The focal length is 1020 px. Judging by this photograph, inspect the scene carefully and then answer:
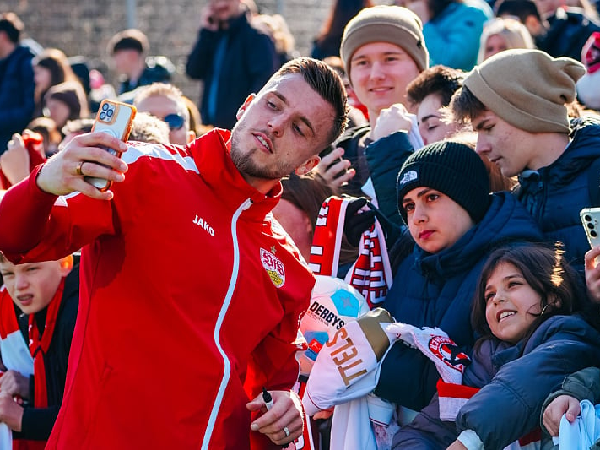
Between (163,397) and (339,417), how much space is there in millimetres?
1296

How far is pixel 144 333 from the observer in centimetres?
322

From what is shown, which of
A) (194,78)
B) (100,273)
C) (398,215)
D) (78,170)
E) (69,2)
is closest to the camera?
(78,170)

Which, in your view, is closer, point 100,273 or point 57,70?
point 100,273

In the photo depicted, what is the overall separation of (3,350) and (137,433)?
81.1 inches

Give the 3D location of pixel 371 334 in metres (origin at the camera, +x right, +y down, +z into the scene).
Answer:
(0.30, 0.45, 4.19)

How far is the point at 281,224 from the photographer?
16.7 feet

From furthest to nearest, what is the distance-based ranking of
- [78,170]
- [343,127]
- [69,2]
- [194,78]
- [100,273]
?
[69,2]
[194,78]
[343,127]
[100,273]
[78,170]

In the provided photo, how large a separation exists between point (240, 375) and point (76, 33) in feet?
40.6

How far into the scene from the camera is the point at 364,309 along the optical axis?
14.8 feet

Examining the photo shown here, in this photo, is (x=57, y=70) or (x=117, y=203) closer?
(x=117, y=203)

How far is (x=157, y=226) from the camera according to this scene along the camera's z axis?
3243 millimetres

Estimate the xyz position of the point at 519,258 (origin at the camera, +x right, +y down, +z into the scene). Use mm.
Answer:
(860, 132, 3977)

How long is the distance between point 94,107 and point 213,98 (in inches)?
142

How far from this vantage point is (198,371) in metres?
3.24

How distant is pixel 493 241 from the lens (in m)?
4.27

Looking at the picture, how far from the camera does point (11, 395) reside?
15.7ft

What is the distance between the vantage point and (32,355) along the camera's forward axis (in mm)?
4756

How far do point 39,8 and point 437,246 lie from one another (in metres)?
12.0

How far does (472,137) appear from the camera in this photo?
4.93 metres

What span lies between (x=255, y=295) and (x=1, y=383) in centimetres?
199

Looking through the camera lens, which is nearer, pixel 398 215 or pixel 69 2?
pixel 398 215

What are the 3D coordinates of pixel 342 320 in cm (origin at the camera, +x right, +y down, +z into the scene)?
(19, 42, 450)
